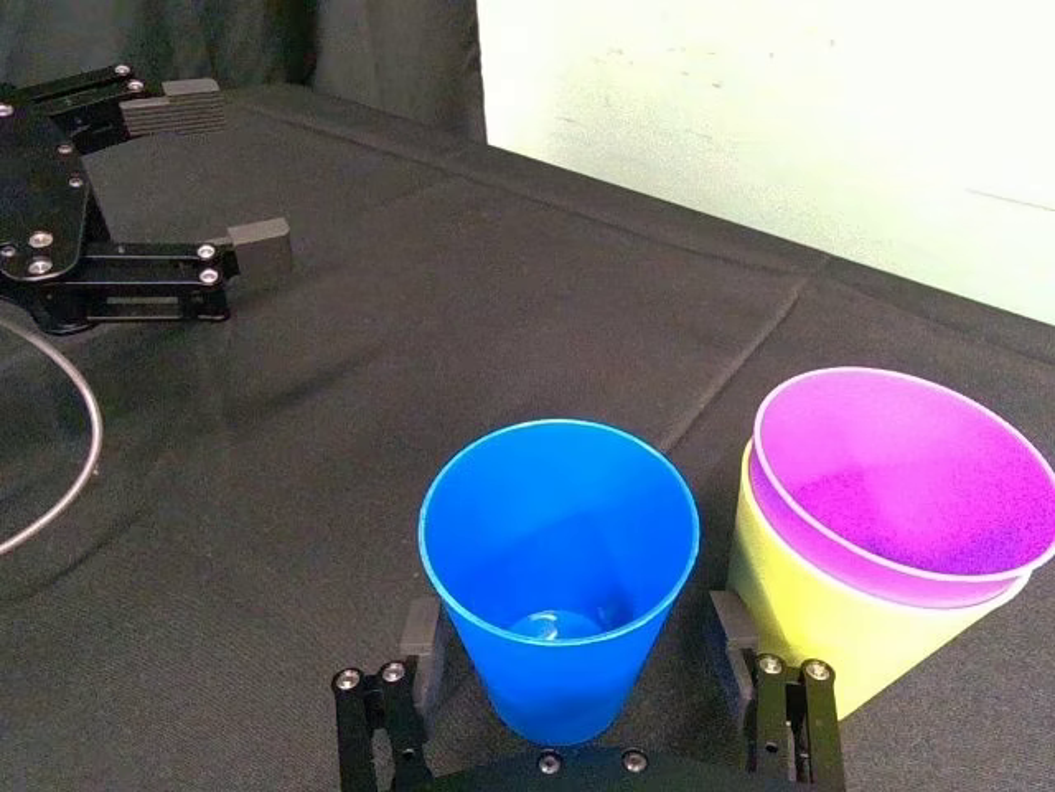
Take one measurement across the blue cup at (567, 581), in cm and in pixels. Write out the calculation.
Physical size ≈ 5.9 cm
Edge pixels: (422, 508), (659, 627)
Apparent size = √((659 - 422)² + (627 - 508)²) = 265 px
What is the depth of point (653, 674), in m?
0.20
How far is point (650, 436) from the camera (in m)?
0.28
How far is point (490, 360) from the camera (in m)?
0.32
